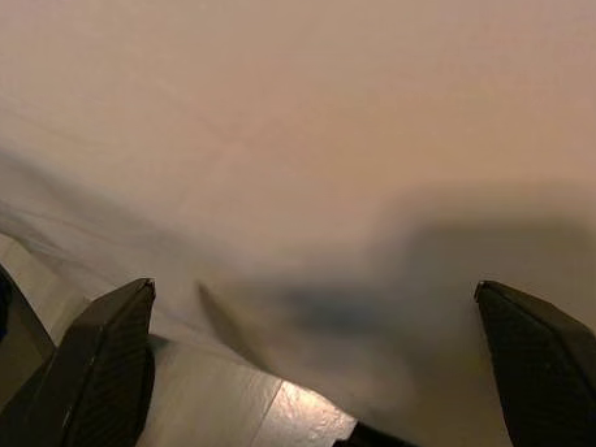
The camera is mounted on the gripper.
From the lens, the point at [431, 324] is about 0.114 meters away.
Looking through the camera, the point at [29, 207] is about 0.199 meters away.
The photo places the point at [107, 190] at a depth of 0.151 meters.
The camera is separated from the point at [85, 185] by 0.156 meters.
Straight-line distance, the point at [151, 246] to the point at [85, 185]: 0.029 meters.
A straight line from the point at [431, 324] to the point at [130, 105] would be 0.106 meters long.
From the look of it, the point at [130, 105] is 0.155 meters from the camera.
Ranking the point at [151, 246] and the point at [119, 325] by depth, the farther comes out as the point at [151, 246].
